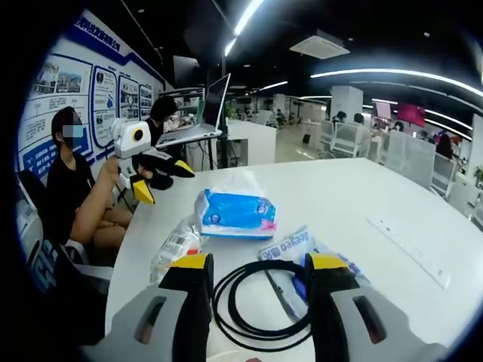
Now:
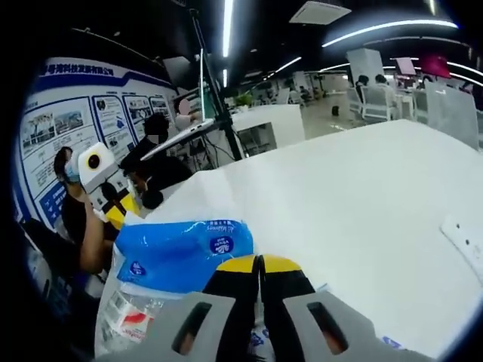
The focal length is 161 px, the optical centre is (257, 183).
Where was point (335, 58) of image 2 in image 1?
[319, 89]
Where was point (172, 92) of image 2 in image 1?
[160, 86]
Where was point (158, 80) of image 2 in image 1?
[152, 70]
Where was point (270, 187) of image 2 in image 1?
[264, 188]
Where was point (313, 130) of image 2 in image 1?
[281, 153]
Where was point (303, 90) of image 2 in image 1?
[279, 113]
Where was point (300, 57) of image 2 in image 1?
[287, 82]
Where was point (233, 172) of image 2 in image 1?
[233, 174]
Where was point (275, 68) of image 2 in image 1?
[260, 86]
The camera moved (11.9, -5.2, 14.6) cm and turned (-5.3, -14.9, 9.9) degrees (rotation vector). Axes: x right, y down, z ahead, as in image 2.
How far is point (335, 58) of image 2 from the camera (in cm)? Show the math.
In image 1: (319, 89)
Lens distortion: too large to triangulate
Depth by eye ≈ 354.9 cm
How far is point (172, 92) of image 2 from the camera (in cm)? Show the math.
In image 1: (160, 86)
Lens distortion: too large to triangulate
Depth by eye ≈ 390.6 cm
